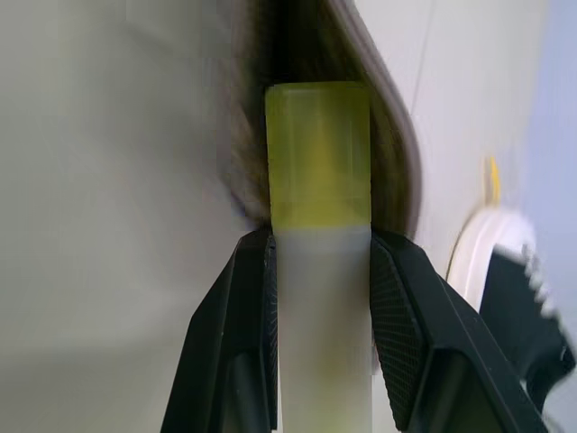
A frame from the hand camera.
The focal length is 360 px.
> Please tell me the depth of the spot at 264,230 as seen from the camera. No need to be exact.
9 centimeters.
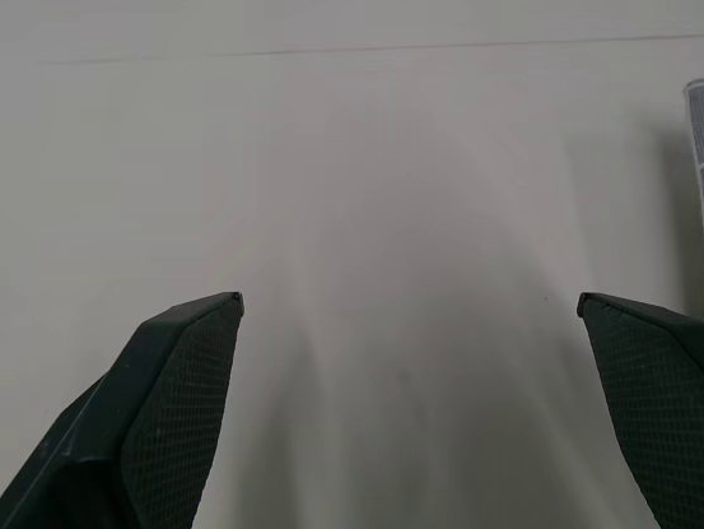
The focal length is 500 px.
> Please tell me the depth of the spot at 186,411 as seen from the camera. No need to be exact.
7 centimeters.
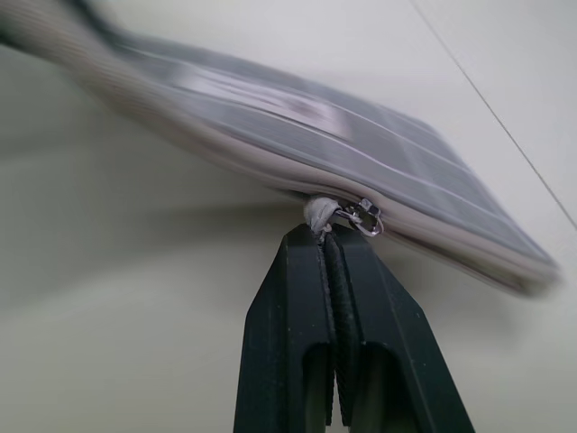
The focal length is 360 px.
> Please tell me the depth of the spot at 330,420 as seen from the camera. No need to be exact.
6 centimeters.
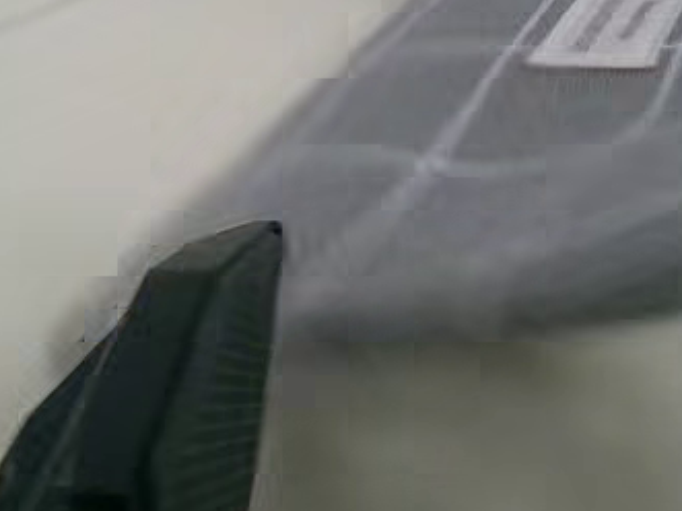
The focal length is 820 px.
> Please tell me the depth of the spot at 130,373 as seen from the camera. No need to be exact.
7 centimeters.
